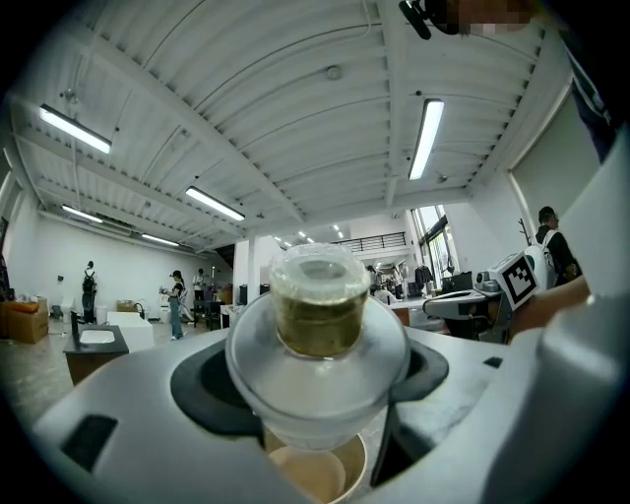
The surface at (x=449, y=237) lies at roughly 419 cm from the camera.
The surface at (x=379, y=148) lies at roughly 174 cm from the camera.
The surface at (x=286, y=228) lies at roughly 373 cm from the camera.
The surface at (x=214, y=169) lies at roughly 186 cm from the camera.
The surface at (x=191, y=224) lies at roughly 345 cm from the camera.
